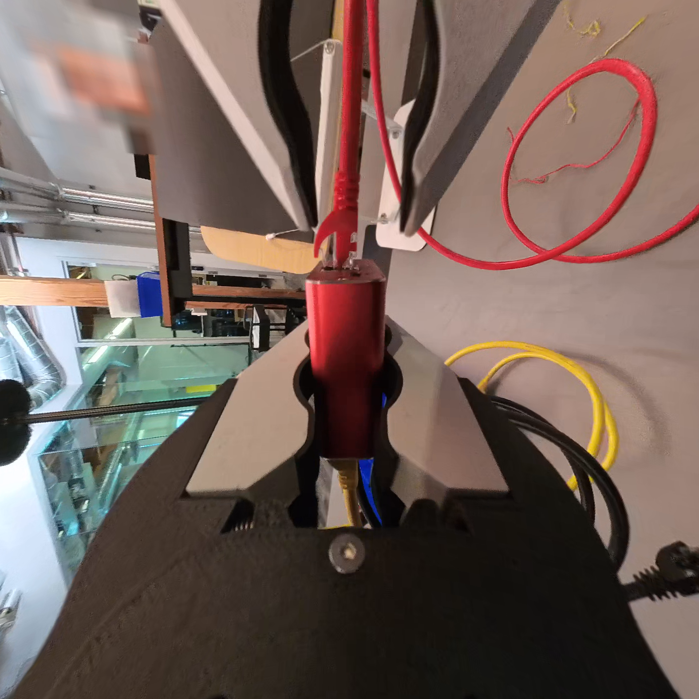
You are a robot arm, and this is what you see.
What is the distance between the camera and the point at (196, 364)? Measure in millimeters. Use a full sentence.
The photo places the point at (196, 364) at a depth of 4794mm.
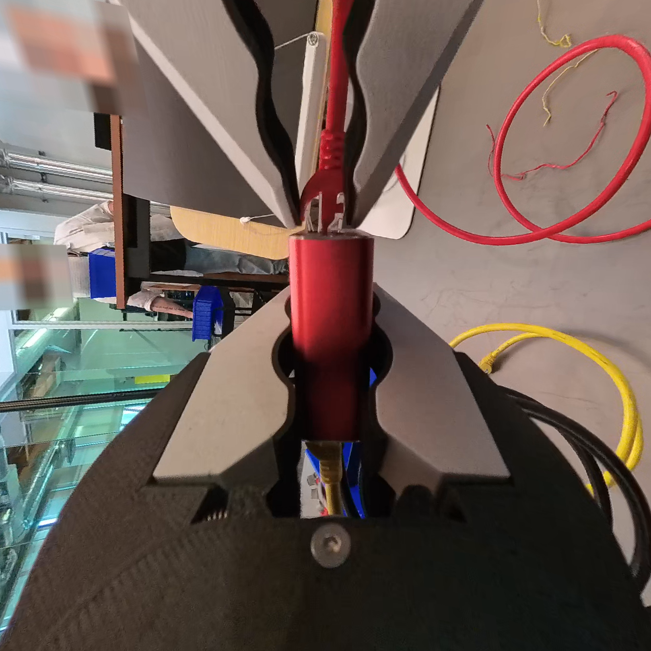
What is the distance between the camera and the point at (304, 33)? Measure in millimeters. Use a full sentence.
The photo places the point at (304, 33) at a depth of 387mm.
